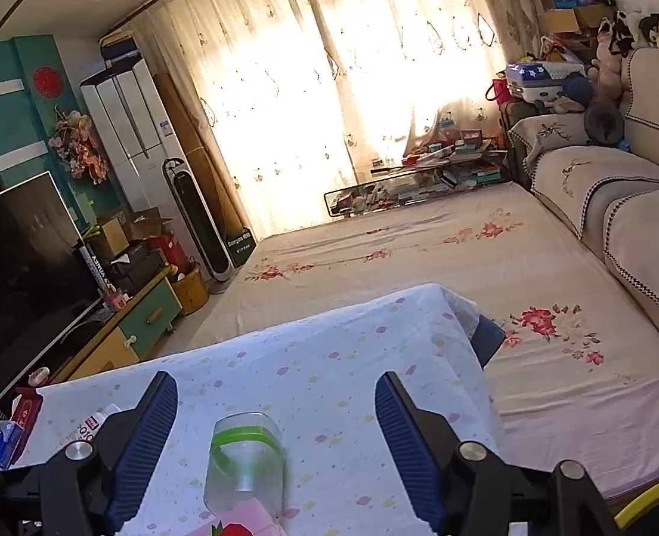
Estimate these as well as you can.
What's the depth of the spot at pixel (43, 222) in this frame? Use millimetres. About 1568 millimetres.
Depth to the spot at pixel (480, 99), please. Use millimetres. The depth is 2311 millimetres.
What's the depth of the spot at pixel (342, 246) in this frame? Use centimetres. It's 208 centimetres away.
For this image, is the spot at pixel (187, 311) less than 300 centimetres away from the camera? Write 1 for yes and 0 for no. 1
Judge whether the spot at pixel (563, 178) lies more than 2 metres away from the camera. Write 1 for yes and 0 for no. 0
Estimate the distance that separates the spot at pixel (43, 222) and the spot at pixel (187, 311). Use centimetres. Looks like 110 centimetres.
